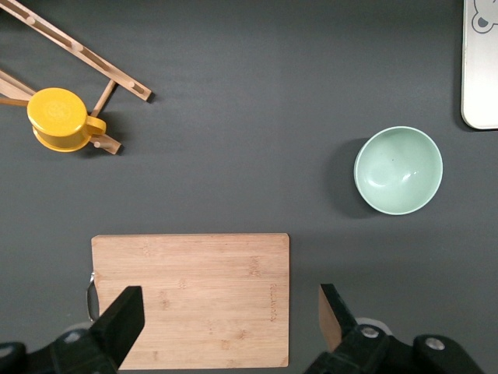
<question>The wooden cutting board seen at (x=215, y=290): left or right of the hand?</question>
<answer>Left</answer>
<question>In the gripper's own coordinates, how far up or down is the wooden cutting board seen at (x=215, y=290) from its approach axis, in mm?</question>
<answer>138 mm down</answer>
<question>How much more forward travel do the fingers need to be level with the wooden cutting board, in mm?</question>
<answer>337 mm</answer>
